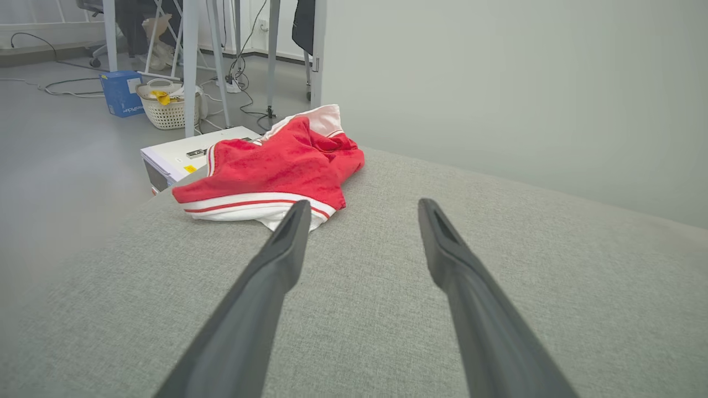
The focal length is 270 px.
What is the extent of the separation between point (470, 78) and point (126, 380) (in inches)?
25.99

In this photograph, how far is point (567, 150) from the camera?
1.851 feet

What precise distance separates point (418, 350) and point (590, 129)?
23.81 inches

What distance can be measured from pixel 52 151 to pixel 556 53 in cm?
152.4

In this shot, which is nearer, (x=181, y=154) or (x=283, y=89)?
(x=181, y=154)

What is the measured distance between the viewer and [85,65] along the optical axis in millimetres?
1680

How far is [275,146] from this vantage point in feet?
0.884

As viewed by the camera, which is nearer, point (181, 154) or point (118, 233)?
point (118, 233)

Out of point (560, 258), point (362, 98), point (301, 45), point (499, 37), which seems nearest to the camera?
point (560, 258)

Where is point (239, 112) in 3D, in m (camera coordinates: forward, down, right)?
(1.371, -0.401, -0.582)

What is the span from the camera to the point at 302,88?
191.0 cm

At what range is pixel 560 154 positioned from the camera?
0.572 meters

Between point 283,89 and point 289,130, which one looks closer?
point 289,130

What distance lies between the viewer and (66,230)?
0.659 metres

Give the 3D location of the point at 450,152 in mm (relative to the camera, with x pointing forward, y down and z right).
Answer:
(648, -91, 235)

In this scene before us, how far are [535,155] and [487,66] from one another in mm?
225

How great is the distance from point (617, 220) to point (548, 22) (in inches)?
14.46

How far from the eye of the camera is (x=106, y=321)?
179mm

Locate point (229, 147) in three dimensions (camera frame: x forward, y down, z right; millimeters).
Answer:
(306, -49, -141)

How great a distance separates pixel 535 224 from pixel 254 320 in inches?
14.22

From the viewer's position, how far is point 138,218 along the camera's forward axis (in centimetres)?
26.5

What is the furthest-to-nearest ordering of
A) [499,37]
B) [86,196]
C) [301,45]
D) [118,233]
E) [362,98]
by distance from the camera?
[301,45]
[86,196]
[362,98]
[499,37]
[118,233]

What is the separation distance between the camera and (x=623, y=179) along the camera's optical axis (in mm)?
554
